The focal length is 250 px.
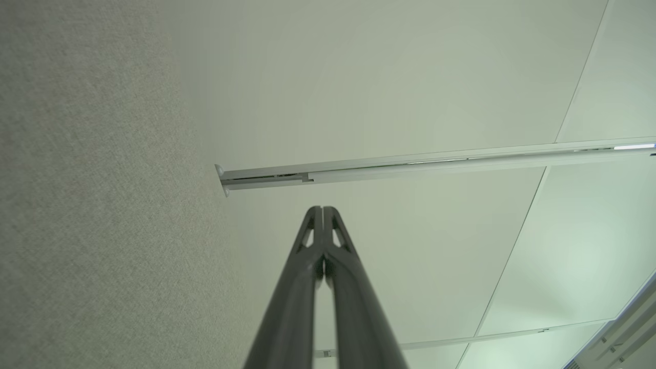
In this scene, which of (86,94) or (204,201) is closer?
(86,94)

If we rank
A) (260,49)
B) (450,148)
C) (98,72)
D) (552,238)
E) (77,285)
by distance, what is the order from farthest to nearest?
(552,238)
(450,148)
(260,49)
(98,72)
(77,285)

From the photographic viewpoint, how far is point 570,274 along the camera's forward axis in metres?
1.023

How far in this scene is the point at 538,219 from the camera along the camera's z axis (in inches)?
33.94

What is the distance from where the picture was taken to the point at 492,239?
93.9cm

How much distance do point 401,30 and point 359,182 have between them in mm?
409

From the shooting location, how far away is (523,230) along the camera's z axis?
0.888 m

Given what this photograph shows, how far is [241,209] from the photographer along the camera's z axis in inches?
31.43

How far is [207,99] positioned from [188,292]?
0.519 meters

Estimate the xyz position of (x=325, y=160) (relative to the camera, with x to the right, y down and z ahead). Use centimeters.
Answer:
(-0.7, -10.9, 73.3)

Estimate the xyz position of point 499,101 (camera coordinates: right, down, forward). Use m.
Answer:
(0.471, -0.266, 0.670)

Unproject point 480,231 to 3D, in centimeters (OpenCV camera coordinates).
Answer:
(56.2, 12.3, 91.2)

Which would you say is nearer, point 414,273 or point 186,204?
point 186,204

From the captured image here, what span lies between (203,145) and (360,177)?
0.497 meters

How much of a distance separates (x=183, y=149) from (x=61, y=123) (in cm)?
14.7

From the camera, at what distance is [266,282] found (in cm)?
98.2

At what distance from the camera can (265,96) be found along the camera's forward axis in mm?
622

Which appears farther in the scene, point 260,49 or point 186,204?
point 260,49

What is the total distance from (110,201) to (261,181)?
0.585m

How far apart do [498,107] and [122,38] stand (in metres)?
0.815

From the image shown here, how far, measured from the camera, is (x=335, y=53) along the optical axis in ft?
1.909

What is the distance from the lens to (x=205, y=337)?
0.929ft

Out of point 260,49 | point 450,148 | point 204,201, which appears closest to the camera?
point 204,201
